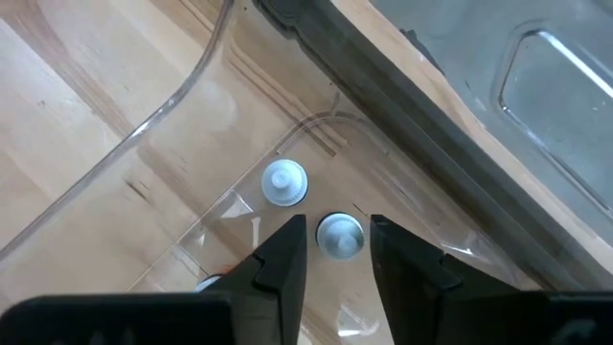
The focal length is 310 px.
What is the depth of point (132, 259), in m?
0.15
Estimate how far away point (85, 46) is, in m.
0.15
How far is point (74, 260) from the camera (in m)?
0.15
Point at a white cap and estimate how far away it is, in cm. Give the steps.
Position in the image: (283, 177)
Opposite edges: (284, 159), (284, 206)
Span in pixels = 206 - 159 = 47 px
Real span: about 1.7 cm
Distance = focal length * real span / span in pixels = 310 * 1.7 / 47 = 11.2 cm
